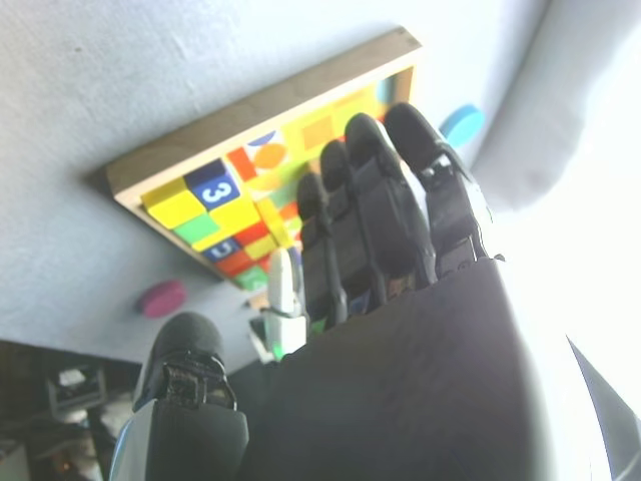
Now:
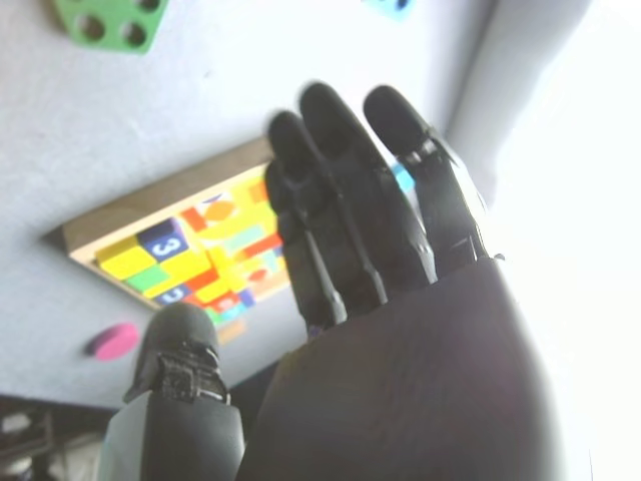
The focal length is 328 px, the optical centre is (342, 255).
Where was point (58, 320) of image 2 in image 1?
[106, 274]
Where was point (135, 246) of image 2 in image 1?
[184, 190]
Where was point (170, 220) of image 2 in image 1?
[219, 162]
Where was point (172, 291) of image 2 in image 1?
[221, 244]
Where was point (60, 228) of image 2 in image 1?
[103, 170]
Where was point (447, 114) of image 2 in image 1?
[526, 45]
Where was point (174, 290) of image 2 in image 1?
[223, 243]
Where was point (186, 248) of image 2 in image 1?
[237, 194]
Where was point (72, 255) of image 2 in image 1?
[117, 197]
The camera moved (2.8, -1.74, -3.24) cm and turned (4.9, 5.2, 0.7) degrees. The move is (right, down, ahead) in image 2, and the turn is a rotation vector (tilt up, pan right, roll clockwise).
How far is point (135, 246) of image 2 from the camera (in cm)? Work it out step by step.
Match in image 1: (184, 190)
Lens distortion: small
Corrected for the turn = (184, 190) rotated by (-4.9, -5.2, -0.7) degrees = (147, 218)
Disparity in y = 218 − 246 = -28 px
Pixels from centre = 218 − 255 = -37 px
Depth = (focal length × move down − pixels from centre × move ahead) ÷ disparity = (328 × (-1.74) − (-37) × (-3.24)) ÷ (-28) = (-570.72 − 119.88) ÷ (-28) = -690.6 ÷ (-28) = 24.7 cm
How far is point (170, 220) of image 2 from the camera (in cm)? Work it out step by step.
Match in image 1: (219, 162)
Lens distortion: small
Corrected for the turn = (219, 162) rotated by (-4.9, -5.2, -0.7) degrees = (186, 190)
Disparity in y = 190 − 220 = -30 px
Pixels from centre = 190 − 255 = -65 px
Depth = (focal length × move down − pixels from centre × move ahead) ÷ disparity = (328 × (-1.74) − (-65) × (-3.24)) ÷ (-30) = (-570.72 − 210.6) ÷ (-30) = -781.32 ÷ (-30) = 26.0 cm
